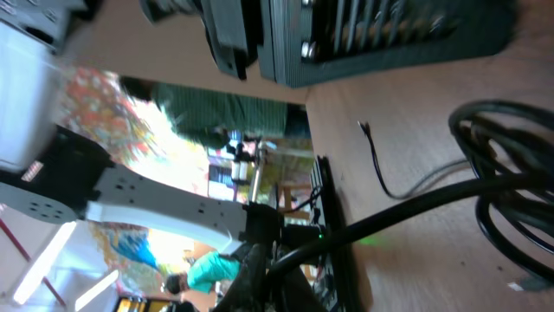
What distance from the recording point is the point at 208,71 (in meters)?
0.821

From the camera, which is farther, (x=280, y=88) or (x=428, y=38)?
(x=280, y=88)

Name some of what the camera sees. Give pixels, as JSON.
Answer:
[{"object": "black cable", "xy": [415, 206]}]

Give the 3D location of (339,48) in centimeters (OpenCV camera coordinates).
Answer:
(2.6, -4.2, 11.1)

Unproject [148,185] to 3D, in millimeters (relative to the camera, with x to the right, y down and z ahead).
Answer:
(-164, 40, 364)

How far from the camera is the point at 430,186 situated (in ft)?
0.853

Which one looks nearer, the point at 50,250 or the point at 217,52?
the point at 217,52

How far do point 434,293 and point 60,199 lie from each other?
380 millimetres

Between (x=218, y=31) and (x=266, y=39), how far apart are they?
2.0cm

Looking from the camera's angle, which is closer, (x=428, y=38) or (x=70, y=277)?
(x=428, y=38)

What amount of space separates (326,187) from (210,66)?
51.1 cm

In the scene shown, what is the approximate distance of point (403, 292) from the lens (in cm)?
27.8

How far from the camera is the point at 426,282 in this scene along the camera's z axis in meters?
0.248

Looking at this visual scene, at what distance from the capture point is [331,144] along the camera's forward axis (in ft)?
1.892

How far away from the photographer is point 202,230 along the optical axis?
373 millimetres

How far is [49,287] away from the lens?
10.187 feet

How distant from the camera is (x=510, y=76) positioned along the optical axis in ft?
0.639

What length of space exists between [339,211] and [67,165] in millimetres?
395
